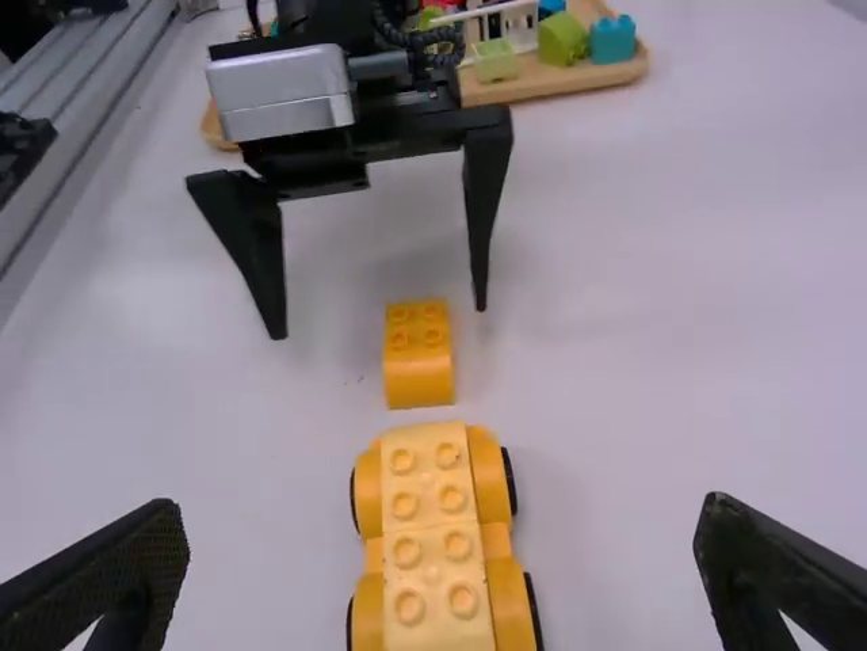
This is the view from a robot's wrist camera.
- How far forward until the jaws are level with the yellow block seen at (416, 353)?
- About 144mm, forward only.
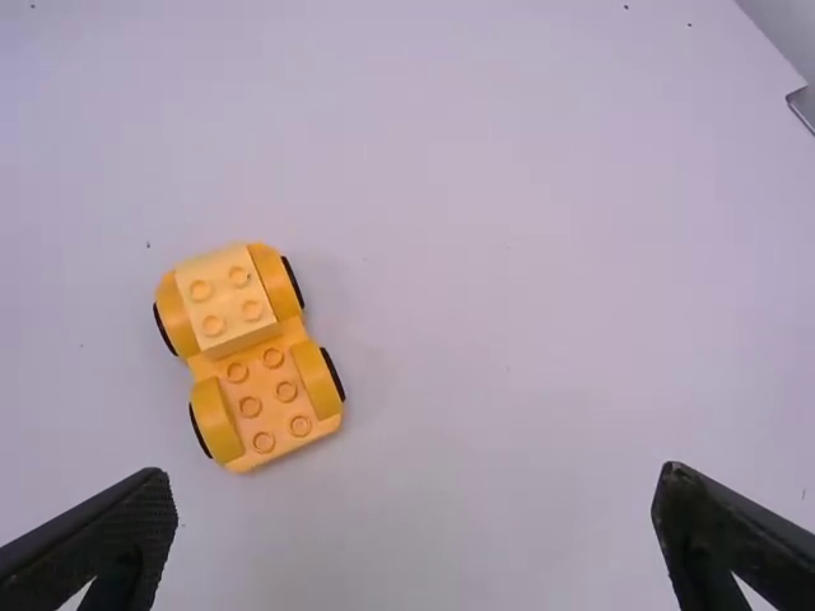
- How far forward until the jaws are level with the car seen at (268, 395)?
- About 103mm, forward only.
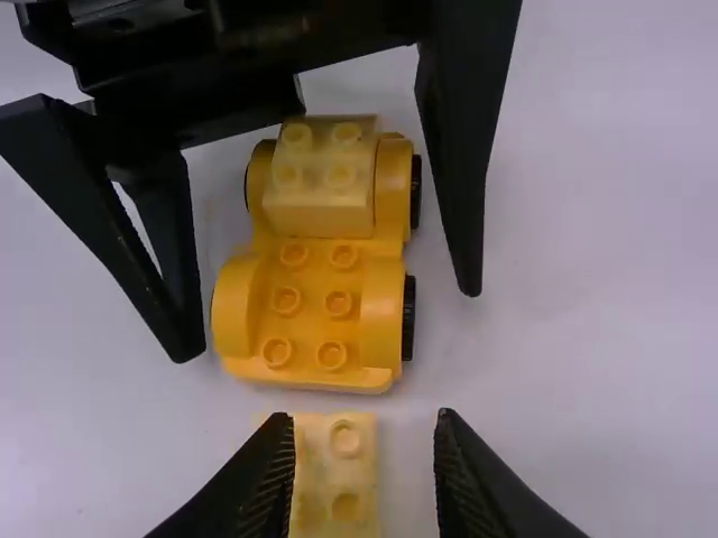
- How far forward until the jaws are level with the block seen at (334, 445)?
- About 15mm, forward only.
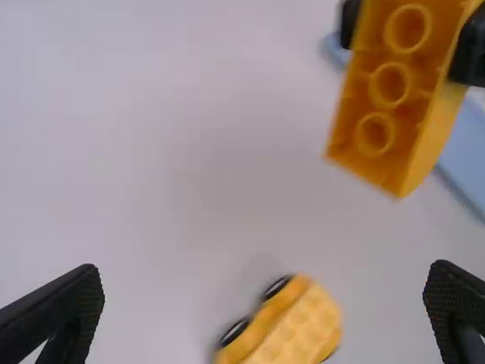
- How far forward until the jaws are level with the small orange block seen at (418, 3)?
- About 24mm, forward only.
